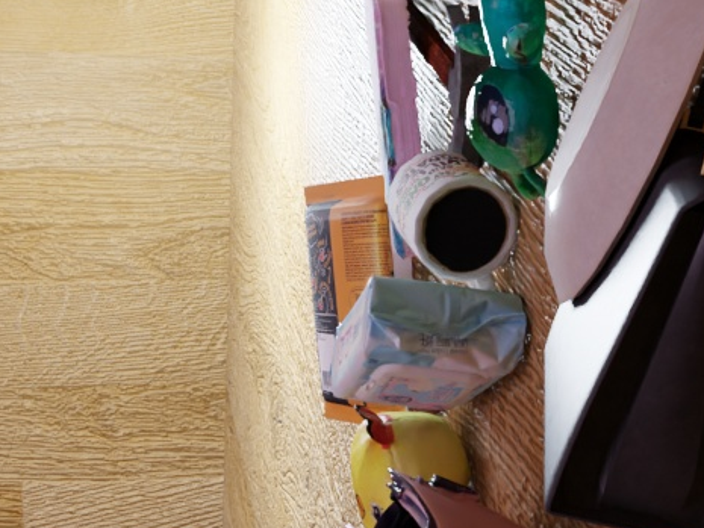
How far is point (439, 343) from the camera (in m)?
0.97
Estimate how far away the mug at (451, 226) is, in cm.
100.4
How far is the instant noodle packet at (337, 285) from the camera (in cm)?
124.3
